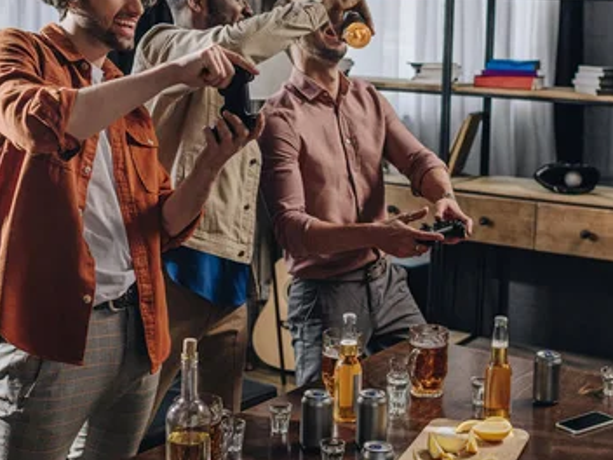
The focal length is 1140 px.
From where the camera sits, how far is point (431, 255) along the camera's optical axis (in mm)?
4390

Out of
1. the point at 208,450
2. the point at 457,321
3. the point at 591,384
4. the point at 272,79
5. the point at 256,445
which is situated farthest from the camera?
the point at 457,321

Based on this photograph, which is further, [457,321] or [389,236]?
[457,321]

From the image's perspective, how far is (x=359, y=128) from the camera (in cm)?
287

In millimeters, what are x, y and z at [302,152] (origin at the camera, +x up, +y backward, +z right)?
(188, -2750, -10)

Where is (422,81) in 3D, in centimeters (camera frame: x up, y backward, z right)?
(60, -453, 46)

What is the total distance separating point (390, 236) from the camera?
99.7 inches

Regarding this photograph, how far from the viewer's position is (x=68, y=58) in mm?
2037

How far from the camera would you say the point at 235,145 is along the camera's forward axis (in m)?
2.12

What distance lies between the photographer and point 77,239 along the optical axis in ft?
6.46

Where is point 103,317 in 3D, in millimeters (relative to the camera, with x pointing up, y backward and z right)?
(-158, -2068, -366)

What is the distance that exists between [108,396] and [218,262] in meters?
0.44

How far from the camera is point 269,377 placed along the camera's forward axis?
4.52 m

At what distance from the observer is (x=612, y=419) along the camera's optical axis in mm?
2196

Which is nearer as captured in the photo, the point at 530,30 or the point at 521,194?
the point at 521,194

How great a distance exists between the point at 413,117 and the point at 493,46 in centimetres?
49

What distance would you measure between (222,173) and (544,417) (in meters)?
0.85

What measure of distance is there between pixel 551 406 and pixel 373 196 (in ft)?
2.62

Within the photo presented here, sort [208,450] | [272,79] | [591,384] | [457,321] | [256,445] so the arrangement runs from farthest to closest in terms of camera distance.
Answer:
1. [457,321]
2. [272,79]
3. [591,384]
4. [256,445]
5. [208,450]

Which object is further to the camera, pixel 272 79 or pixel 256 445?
pixel 272 79

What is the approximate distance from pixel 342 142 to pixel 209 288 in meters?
0.56

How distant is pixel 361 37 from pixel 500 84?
6.19 ft

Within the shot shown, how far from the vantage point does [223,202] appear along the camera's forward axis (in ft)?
8.14
